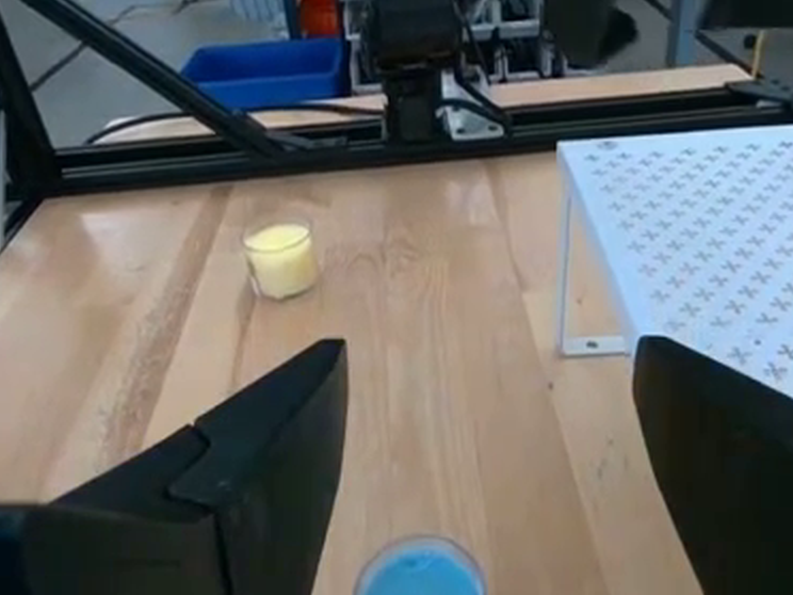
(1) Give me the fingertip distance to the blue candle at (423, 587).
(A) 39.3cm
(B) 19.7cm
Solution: B
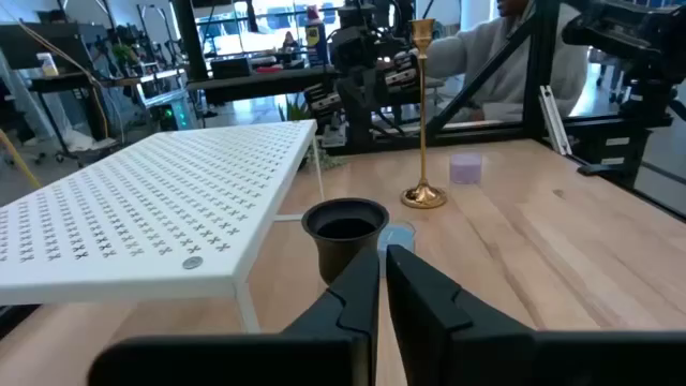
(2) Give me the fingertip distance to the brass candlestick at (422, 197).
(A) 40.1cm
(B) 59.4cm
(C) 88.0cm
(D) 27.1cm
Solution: A
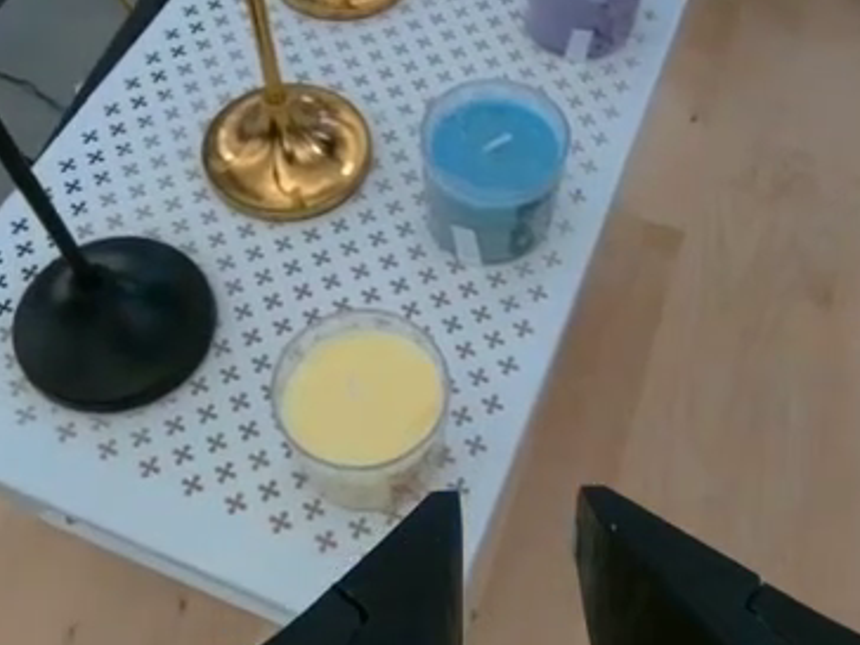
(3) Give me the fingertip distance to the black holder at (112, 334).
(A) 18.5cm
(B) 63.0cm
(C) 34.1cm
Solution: A
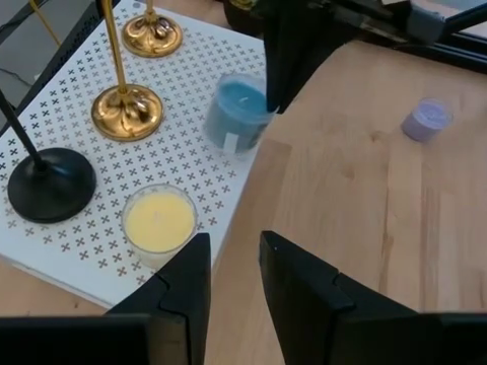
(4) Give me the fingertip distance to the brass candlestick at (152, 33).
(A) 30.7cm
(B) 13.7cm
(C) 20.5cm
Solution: A
